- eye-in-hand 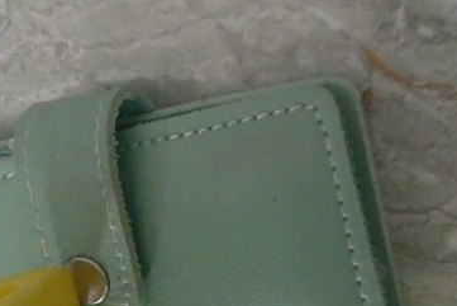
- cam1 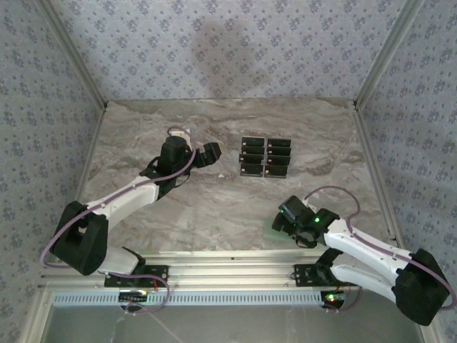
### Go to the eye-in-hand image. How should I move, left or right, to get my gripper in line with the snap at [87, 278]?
left

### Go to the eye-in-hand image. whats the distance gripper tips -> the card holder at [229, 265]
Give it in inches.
0.6

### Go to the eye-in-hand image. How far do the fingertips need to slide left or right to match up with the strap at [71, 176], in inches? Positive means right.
-1.8

